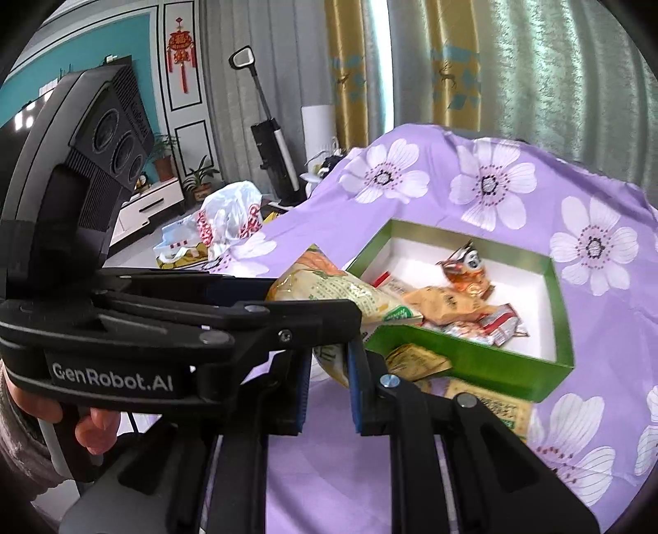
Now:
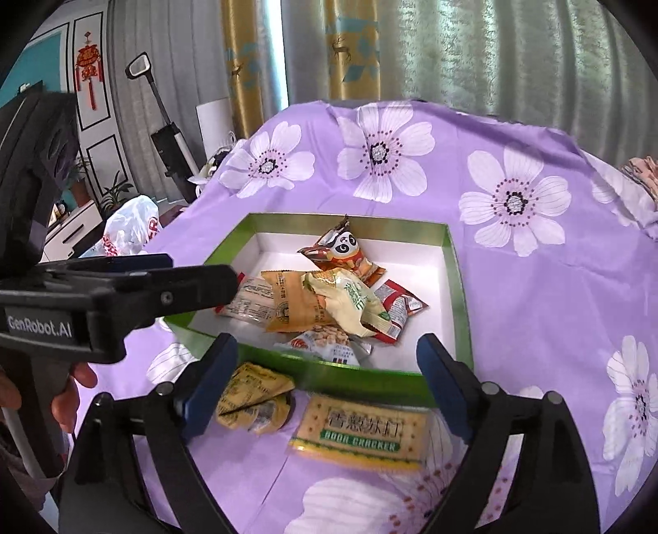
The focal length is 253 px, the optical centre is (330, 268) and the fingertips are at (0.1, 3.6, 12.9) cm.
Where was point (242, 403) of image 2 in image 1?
[411, 376]
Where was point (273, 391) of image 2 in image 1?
[433, 369]
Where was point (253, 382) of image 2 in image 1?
[418, 360]
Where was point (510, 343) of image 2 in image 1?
[584, 363]
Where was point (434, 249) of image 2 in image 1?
[538, 277]
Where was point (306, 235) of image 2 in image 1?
[429, 246]
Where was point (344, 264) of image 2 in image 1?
[472, 278]
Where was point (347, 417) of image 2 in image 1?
[478, 398]
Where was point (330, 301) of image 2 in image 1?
[466, 306]
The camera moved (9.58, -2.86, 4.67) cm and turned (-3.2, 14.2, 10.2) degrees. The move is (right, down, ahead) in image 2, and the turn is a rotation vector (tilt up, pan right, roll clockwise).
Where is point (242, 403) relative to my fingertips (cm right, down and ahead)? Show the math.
Same point in image 1: (411, 376)
Lens distortion: too large to triangulate
Estimated depth ≈ 15.8 cm
Right of the camera ≈ -6.5 cm
Down from the camera ≈ 9.9 cm
From the fingertips = (right, down, depth) - fingertips = (-6.5, 9.9, 15.8) - (0.1, 3.6, 12.9) = (-6.6, 6.3, 2.9) cm
If I closed now, would that point be between the fingertips? no
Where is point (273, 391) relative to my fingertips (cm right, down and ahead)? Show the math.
Same point in image 1: (433, 369)
Lens distortion: too large to triangulate
Estimated depth ≈ 17.6 cm
Right of the camera ≈ -4.4 cm
Down from the camera ≈ 9.6 cm
From the fingertips = (right, down, depth) - fingertips = (-4.4, 9.6, 17.6) - (0.1, 3.6, 12.9) = (-4.5, 6.0, 4.7) cm
If I closed now, would that point be between the fingertips? no
